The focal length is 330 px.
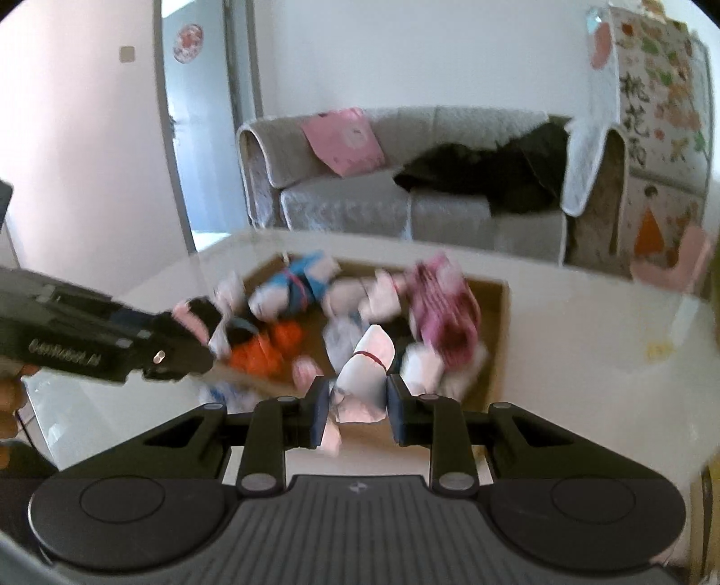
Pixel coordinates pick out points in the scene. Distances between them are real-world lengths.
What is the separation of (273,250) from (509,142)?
1.157 m

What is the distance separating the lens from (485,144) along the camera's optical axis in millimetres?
1395

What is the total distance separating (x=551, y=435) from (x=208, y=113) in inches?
100.36

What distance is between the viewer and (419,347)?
268mm

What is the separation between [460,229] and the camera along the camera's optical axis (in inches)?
44.51

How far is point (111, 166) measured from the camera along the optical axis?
43.88 inches

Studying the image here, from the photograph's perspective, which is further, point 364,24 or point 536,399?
point 364,24

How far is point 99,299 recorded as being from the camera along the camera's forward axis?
17.9 cm

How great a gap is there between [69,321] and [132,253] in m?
1.586

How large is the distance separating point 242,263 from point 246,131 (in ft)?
3.434

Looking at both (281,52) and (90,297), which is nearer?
(90,297)

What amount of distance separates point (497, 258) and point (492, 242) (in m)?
0.635

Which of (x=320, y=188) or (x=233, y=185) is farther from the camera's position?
(x=233, y=185)

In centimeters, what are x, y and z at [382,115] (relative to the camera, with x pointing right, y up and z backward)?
(13.2, 101.9, -157.1)

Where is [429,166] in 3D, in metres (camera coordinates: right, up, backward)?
(0.277, 0.546, -1.198)

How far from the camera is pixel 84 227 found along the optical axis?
3.546 ft

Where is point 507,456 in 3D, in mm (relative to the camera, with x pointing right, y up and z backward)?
(35, -35, -67)

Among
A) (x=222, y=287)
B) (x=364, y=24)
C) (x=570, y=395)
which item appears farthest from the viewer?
(x=364, y=24)

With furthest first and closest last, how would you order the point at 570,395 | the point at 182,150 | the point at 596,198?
the point at 182,150
the point at 596,198
the point at 570,395

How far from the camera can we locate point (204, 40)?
1580mm

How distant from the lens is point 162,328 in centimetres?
16.5

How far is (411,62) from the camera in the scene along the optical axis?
144.8cm

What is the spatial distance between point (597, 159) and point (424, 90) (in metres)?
1.090
